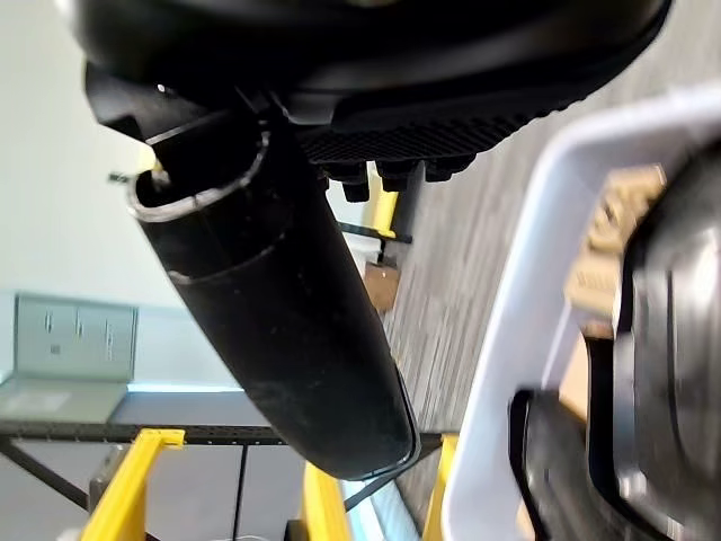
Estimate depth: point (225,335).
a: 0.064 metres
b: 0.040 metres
a
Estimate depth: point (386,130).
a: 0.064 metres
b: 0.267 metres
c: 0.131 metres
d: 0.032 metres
a
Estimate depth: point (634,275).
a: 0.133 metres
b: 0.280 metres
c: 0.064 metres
b
